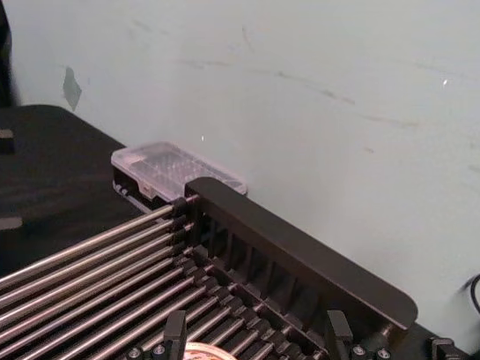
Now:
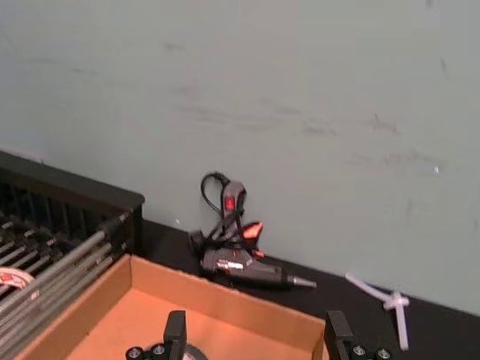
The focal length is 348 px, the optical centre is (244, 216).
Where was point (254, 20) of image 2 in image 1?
out of view
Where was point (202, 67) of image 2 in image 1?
out of view
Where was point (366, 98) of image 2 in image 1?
out of view
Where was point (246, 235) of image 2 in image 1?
out of view
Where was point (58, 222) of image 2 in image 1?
[273, 286]
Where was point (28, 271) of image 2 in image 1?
[237, 352]
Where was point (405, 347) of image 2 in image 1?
out of view
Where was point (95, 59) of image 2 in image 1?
[362, 85]
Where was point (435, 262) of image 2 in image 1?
out of view
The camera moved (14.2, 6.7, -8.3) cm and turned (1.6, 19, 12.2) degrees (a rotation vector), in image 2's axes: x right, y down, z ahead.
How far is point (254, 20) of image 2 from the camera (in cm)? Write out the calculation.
Same point in image 1: out of view, so can't triangulate
Depth ~ 31.0 cm
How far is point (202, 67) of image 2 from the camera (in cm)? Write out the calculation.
Same point in image 1: out of view, so can't triangulate
Depth ~ 34.6 cm
